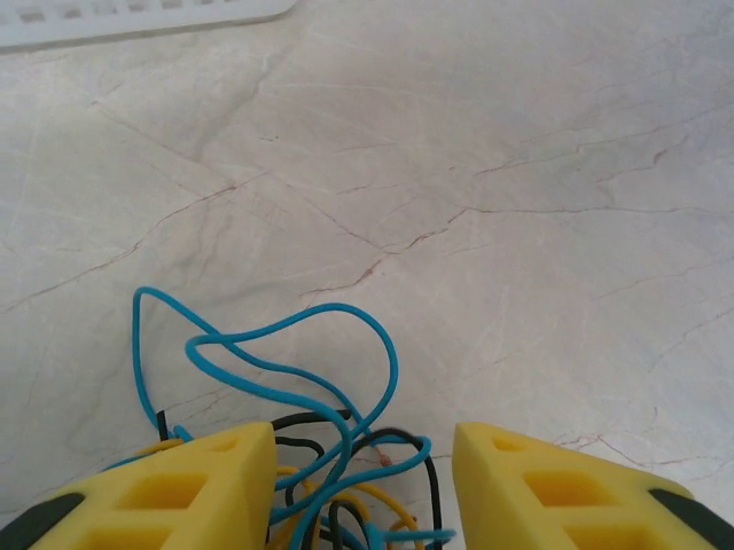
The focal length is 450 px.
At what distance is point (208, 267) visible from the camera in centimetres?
14.0

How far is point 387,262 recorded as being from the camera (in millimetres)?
150

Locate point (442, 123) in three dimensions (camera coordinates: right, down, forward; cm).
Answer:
(3.2, -6.0, 17.6)

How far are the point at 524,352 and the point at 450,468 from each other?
0.044 meters

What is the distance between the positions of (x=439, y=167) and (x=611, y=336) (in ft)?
0.277

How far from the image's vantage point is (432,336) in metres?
0.143

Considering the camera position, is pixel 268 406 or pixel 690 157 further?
pixel 690 157

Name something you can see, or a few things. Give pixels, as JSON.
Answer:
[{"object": "cables", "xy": [333, 307]}]

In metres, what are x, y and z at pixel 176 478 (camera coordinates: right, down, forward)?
(-0.029, 0.032, 0.071)

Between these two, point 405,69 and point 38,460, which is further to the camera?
point 405,69

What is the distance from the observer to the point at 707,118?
20.1 cm

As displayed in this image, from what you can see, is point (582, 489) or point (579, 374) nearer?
point (582, 489)

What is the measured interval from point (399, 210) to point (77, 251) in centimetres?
10.3

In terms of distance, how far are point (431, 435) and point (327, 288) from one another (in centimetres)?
5.5

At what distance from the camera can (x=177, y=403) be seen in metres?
0.124

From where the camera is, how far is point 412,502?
0.407ft

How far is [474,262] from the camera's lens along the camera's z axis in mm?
155

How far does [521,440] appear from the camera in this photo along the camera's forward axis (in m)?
0.081
